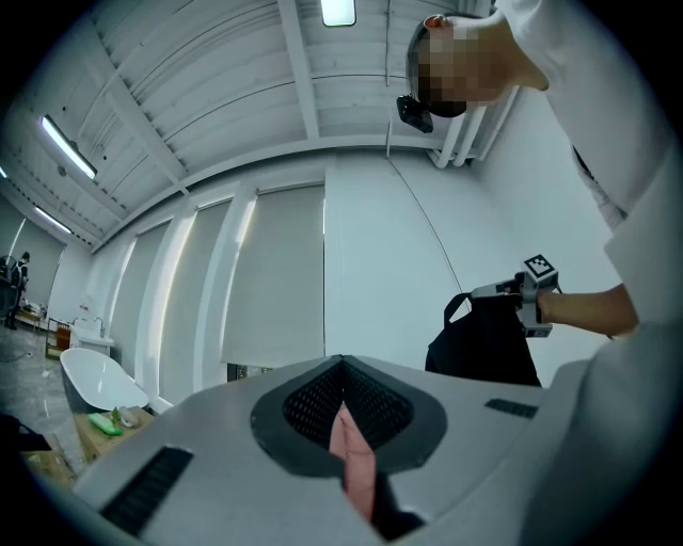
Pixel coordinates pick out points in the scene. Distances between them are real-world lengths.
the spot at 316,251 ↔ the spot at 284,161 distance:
1.142 m.
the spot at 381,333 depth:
0.783 m.
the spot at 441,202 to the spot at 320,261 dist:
1.063 m.
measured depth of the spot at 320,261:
1.163 m.
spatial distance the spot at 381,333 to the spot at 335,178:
1.247 m.
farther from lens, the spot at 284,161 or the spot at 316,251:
The spot at 284,161.
